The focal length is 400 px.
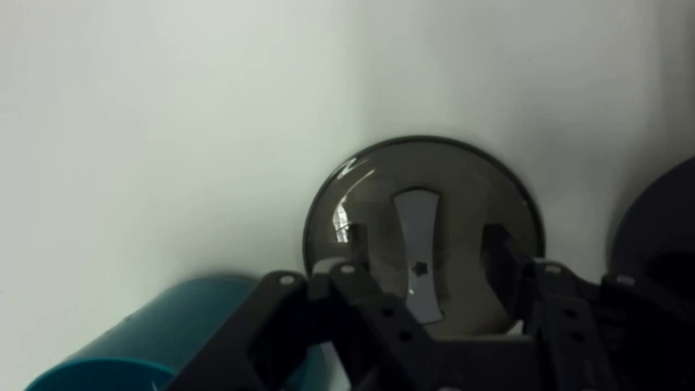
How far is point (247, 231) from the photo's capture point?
0.677 ft

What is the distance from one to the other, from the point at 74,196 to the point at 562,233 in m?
0.25

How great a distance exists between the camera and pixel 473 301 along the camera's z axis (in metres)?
0.20

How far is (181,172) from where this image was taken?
0.20 metres

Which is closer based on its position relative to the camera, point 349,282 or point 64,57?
point 349,282

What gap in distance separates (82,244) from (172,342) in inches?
4.58

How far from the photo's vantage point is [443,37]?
0.568ft

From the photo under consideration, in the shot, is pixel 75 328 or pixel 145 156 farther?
pixel 75 328

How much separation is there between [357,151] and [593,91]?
0.10m

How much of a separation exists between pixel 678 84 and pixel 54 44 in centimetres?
28.6

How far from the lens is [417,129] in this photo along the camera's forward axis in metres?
0.18

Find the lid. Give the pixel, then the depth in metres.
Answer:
(465, 218), 0.187 metres

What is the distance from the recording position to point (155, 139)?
0.20 metres

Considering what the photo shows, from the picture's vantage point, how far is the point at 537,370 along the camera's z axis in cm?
8.7

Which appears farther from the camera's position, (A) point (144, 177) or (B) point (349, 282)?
(A) point (144, 177)

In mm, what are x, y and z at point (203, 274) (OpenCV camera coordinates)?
(-79, 42, 216)

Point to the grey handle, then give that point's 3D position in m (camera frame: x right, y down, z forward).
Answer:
(421, 244), at (0.033, 0.022, 0.182)

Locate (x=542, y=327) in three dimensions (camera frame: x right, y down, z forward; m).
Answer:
(0.045, 0.030, 0.093)

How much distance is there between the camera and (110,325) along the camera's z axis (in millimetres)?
232
